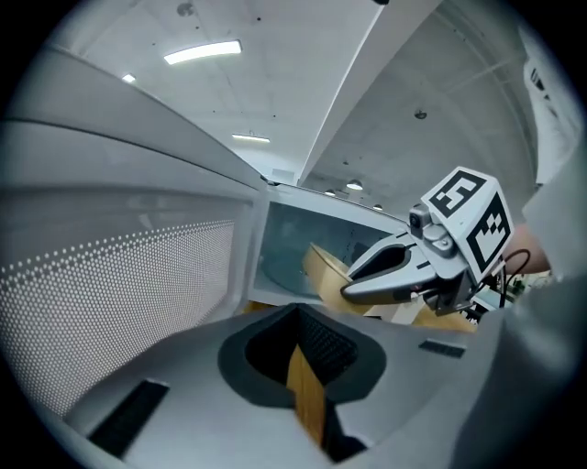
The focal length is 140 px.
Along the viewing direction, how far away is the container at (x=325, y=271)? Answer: 17.8 cm.
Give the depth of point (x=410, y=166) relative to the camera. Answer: 289.2 cm.
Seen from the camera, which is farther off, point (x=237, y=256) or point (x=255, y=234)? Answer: Point (x=255, y=234).
